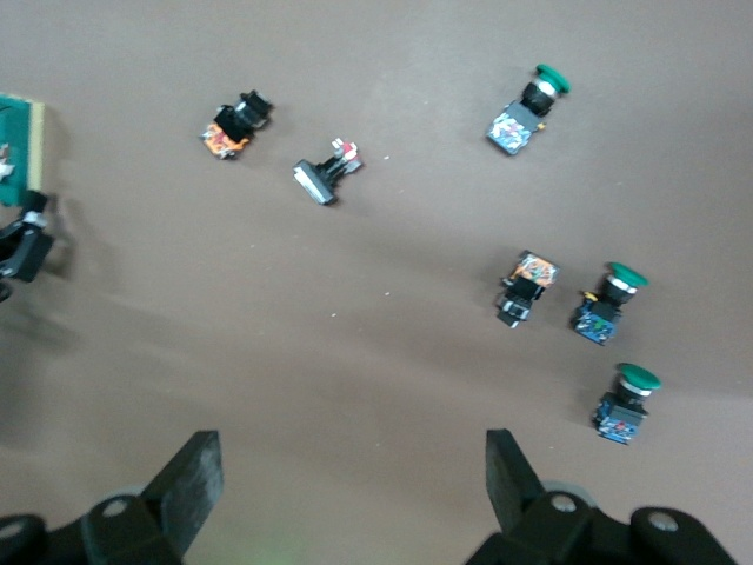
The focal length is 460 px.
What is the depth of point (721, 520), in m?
0.505
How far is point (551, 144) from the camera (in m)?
0.444
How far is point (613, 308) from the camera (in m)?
0.449
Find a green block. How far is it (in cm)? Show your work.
Position in the image: (21, 117)
Opposite edges: (21, 99), (21, 204)
Apparent size = 204 - 99 = 105 px
Real size: about 11.8 cm
Distance from the camera = focal length * real size / apparent size = 460 * 11.8 / 105 = 51.7 cm
